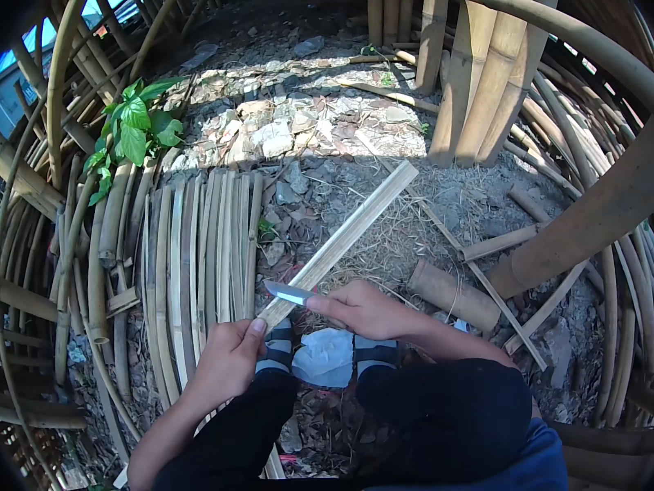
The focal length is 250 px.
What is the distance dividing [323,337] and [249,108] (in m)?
0.993

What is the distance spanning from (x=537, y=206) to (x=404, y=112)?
2.116 ft

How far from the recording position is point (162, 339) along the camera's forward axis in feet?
1.798

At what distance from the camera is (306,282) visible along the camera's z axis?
0.293 meters

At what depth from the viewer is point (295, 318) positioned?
613mm

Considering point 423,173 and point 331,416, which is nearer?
point 331,416

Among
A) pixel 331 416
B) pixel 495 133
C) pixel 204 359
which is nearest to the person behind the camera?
pixel 204 359

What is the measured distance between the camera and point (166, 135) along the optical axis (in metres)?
0.785

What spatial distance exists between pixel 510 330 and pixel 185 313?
91.6 cm

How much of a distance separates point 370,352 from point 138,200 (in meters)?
0.982

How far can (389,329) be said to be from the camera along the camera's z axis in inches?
10.67

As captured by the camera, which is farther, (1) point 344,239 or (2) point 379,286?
(2) point 379,286

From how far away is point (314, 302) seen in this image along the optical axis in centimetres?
28.3

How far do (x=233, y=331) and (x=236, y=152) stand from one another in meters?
0.819

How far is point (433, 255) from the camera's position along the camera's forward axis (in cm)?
66.6

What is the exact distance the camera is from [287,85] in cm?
101.5

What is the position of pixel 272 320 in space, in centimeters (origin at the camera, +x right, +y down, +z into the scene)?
(-6.5, 8.8, 28.4)

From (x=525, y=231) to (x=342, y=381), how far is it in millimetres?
639

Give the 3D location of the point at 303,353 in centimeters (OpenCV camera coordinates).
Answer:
(-6.0, 26.9, 58.6)

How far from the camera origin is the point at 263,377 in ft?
1.561

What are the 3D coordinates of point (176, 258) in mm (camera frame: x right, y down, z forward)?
(-443, 34, 643)

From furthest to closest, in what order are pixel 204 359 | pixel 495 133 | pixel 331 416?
pixel 495 133
pixel 331 416
pixel 204 359
